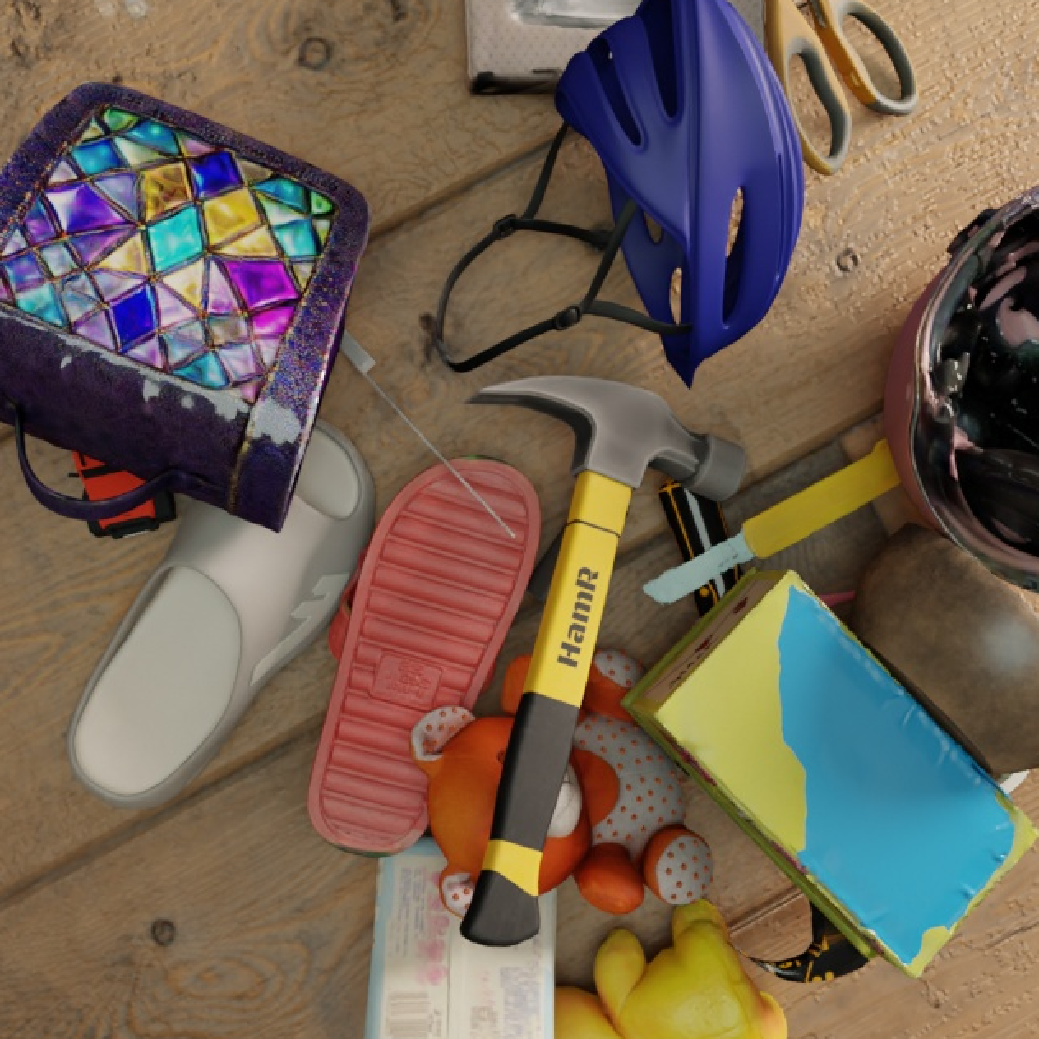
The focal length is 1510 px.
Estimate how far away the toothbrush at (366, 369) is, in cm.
88.4
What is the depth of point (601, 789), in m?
0.83
